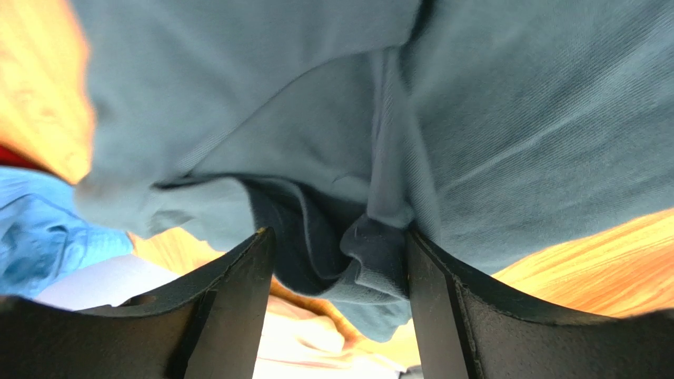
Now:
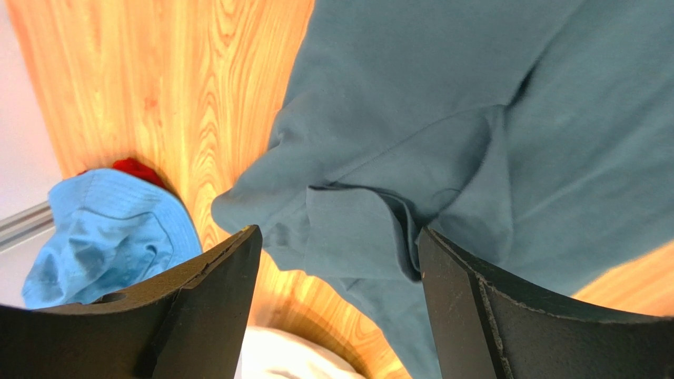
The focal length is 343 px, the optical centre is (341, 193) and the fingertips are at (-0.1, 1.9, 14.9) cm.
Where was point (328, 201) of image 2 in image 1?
[192, 198]
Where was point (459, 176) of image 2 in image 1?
[359, 155]
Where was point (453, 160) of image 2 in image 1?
[342, 131]
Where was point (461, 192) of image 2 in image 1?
[369, 178]
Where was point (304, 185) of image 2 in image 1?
[158, 173]
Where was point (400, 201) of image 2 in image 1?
[289, 185]
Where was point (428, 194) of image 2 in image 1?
[325, 177]
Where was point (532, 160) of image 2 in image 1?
[460, 108]
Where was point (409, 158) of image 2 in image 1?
[282, 131]
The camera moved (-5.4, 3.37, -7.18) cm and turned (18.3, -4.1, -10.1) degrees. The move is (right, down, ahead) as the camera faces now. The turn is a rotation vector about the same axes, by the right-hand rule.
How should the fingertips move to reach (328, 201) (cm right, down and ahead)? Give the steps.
Match in image 1: (192, 198)
Lens distortion: small
With the camera's turn undone = (192, 198) rotated by (-18.3, 4.1, 10.1) degrees = (206, 284)
Parallax in x = 206 - 328 = -122 px
Pixels from centre = 206 - 341 = -135 px
Depth = (focal length × move right - pixels from centre × move ahead) / parallax = (343 × (-5.4) - (-135) × (-7.18)) / (-122) = (-1852.2 - 969.3) / (-122) = -2821.5 / (-122) = 23.1 cm
Right of the camera = (x - centre x) × depth / focal length = (328 - 341) × 23.1 / 343 = -0.9 cm
Down from the camera = (y - centre y) × depth / focal length = (201 - 193) × 23.1 / 343 = 0.5 cm
Offset = (right, down, depth) - fingertips = (-0.9, 0.5, 23.1) - (-0.1, 1.9, 14.9) = (-0.8, -1.4, 8.2) cm
Between the fingers? no
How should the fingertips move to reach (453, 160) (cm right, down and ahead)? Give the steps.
Match in image 1: (342, 131)
Lens distortion: small
With the camera's turn undone = (342, 131) rotated by (-18.3, 4.1, 10.1) degrees = (368, 244)
Parallax in x = 368 - 453 = -85 px
Pixels from centre = 368 - 341 = 27 px
Depth = (focal length × move right - pixels from centre × move ahead) / parallax = (343 × (-5.4) - 27 × (-7.18)) / (-85) = (-1852.2 - (-193.86)) / (-85) = -1658.34 / (-85) = 19.5 cm
Right of the camera = (x - centre x) × depth / focal length = (453 - 341) × 19.5 / 343 = 6.4 cm
Down from the camera = (y - centre y) × depth / focal length = (160 - 193) × 19.5 / 343 = -1.9 cm
Offset = (right, down, depth) - fingertips = (6.4, -1.9, 19.5) - (-0.1, 1.9, 14.9) = (6.5, -3.8, 4.6) cm
Between the fingers? no
